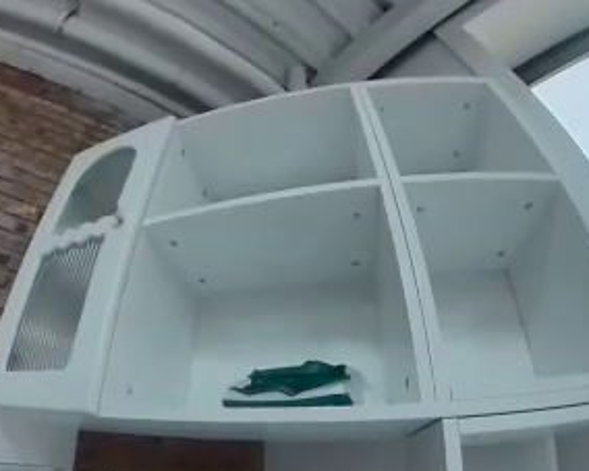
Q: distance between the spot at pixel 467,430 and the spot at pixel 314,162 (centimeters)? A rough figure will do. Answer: 65 centimeters
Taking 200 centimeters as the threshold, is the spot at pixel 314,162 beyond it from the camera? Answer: No.
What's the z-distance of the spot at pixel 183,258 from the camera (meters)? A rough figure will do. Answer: 0.57 meters.
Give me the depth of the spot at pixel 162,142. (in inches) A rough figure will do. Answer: 25 inches or so.
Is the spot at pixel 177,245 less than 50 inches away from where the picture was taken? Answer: Yes.
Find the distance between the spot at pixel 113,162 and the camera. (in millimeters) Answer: It's 653 millimeters away.
